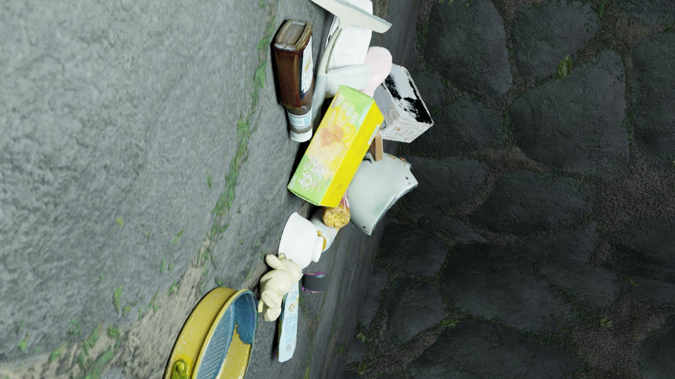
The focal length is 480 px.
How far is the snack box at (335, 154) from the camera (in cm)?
90.2
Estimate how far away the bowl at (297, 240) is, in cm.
92.5
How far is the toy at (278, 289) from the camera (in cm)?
80.0
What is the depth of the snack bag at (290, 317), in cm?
98.9
